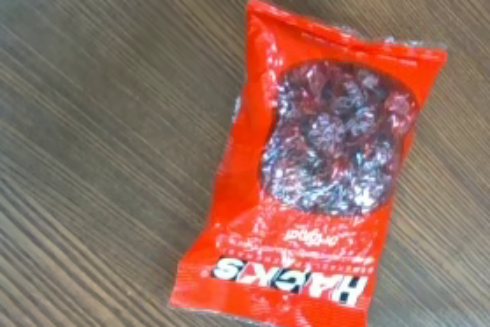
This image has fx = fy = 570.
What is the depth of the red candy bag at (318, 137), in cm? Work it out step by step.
Real size ≈ 15.9 cm
Edge pixels: (269, 324), (346, 32)
Size in the image = √((346 - 269)² + (324 - 32)²) = 302 px
Depth = focal length · real size / size in the image = 570 · 15.9 / 302 = 30.0 cm
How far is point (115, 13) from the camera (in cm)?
28.3
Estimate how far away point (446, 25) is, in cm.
31.6
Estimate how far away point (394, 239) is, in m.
0.33
